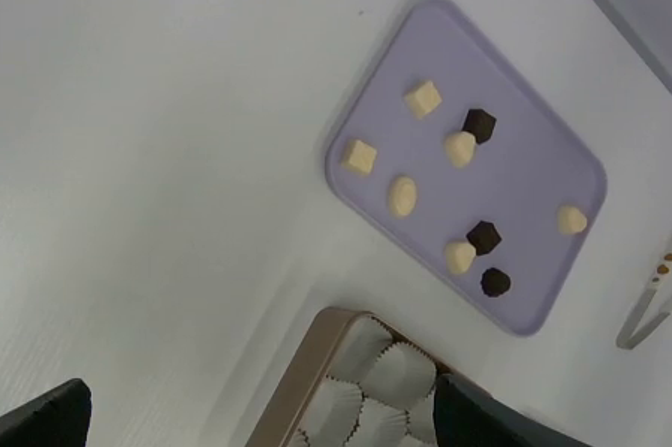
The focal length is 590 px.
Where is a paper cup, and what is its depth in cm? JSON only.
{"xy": [401, 374], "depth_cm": 53.3}
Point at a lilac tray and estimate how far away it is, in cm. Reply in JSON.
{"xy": [535, 168], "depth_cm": 61.5}
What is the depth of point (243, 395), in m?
0.505
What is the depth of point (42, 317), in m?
0.436
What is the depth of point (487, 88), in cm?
58.2
